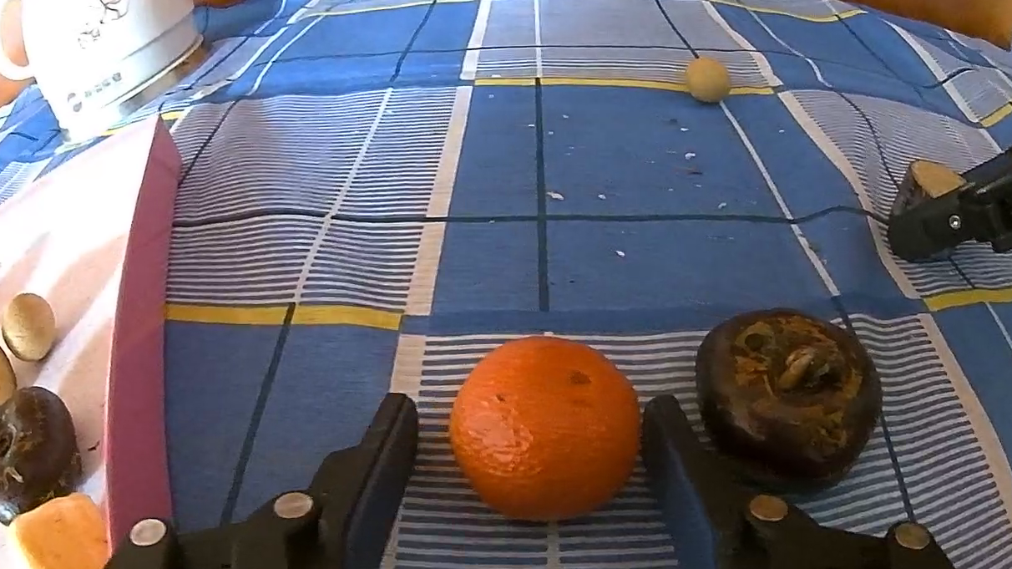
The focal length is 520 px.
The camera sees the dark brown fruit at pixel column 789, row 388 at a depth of 9.9 cm.
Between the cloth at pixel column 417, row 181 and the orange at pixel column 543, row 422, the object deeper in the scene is the cloth.
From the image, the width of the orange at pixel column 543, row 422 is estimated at 3.7 cm.
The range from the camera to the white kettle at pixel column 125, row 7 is 24.0 cm.
